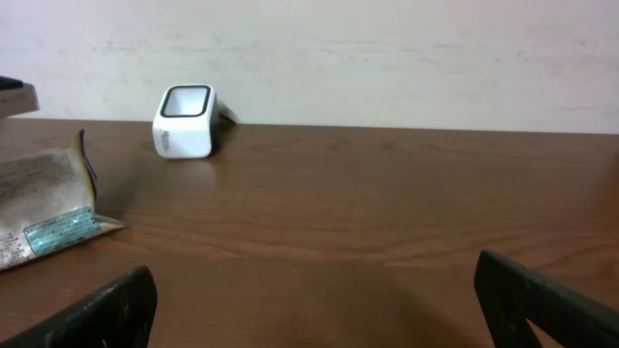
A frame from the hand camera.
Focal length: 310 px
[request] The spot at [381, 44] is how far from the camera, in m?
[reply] Estimated at 0.522 m.
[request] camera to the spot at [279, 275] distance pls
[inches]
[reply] Looks like 11.9 in.
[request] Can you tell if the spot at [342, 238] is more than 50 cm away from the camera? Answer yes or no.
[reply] No.
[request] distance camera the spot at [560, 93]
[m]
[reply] Estimated at 0.535 m.
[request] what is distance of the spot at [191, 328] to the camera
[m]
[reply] About 0.257 m.
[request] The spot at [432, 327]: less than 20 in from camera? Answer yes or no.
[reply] Yes.
